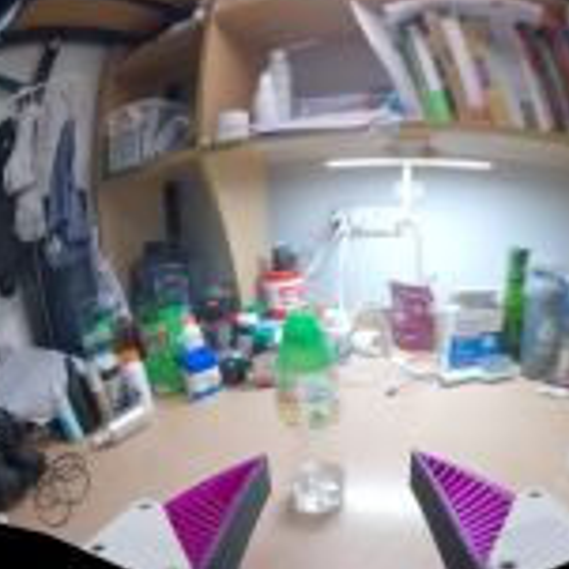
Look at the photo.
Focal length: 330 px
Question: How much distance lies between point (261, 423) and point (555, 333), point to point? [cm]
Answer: 56.5 cm

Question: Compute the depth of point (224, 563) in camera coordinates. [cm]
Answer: 7.4 cm

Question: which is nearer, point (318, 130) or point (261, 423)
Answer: point (318, 130)

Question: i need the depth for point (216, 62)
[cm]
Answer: 56.9 cm

